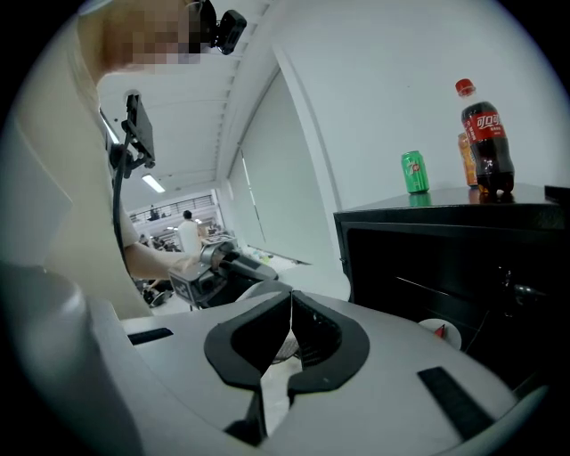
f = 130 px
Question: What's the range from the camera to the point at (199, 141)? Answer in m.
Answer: About 2.057 metres.

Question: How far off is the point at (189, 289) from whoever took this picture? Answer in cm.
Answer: About 17.0 centimetres.

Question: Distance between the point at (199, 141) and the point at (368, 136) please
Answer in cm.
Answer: About 288.0 centimetres.

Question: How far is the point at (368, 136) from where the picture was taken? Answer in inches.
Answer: About 18.2 inches.

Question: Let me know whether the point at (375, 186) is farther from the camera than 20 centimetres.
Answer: Yes.

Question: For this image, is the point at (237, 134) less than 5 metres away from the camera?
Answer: Yes.

